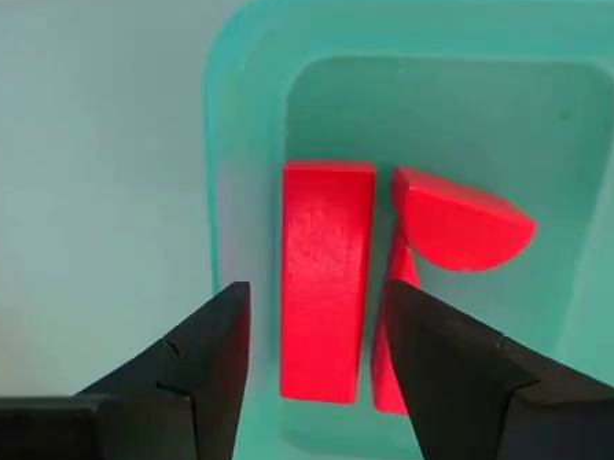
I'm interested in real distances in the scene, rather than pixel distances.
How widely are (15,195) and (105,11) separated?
81 mm

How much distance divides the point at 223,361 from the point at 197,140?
0.10 m

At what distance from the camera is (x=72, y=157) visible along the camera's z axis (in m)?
0.17

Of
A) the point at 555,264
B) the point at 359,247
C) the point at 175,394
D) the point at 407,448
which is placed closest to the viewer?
the point at 175,394

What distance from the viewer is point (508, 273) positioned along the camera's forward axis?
165 mm

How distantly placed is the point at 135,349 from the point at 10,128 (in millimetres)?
102

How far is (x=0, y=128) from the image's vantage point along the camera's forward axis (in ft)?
0.54

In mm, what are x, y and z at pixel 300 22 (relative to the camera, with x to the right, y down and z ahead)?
(-2, -67, 143)

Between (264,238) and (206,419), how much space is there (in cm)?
10.8

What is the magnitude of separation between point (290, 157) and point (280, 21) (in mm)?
44

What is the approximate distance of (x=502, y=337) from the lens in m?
0.08

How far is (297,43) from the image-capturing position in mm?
145

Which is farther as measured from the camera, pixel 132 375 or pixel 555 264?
pixel 555 264

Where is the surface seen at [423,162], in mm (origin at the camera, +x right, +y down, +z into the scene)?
(40, -23, 154)

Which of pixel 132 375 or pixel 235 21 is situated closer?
pixel 132 375

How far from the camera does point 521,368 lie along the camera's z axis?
67 millimetres

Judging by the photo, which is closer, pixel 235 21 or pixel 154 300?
pixel 235 21

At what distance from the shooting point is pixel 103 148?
0.534 feet

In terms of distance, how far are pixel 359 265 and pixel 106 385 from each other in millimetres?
89

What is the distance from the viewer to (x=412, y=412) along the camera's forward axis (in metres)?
0.09

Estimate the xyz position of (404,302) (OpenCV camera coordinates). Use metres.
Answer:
(0.020, 0.015, 0.094)

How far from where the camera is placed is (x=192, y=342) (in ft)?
0.24

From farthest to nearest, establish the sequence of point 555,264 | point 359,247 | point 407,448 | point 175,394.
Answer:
point 407,448
point 555,264
point 359,247
point 175,394
